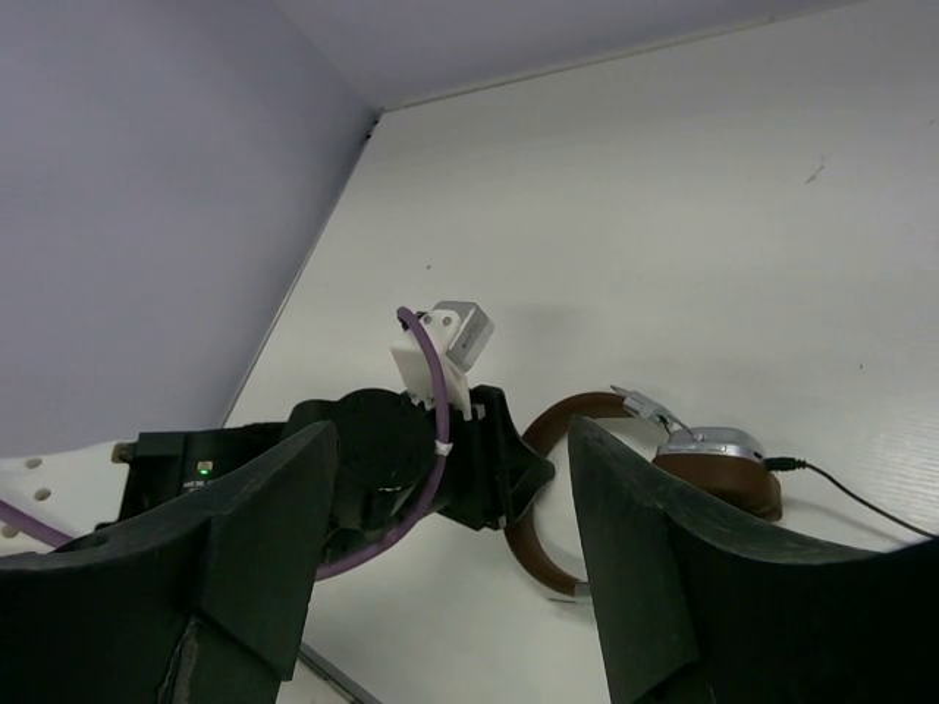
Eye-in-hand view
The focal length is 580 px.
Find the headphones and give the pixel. x=710, y=458
